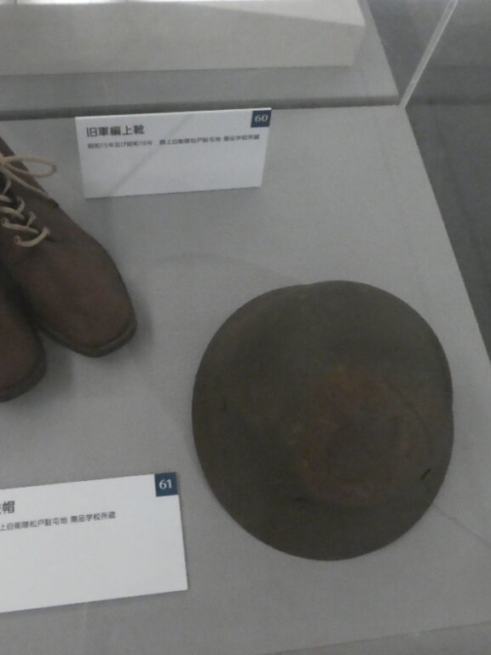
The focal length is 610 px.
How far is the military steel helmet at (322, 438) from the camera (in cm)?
53.2
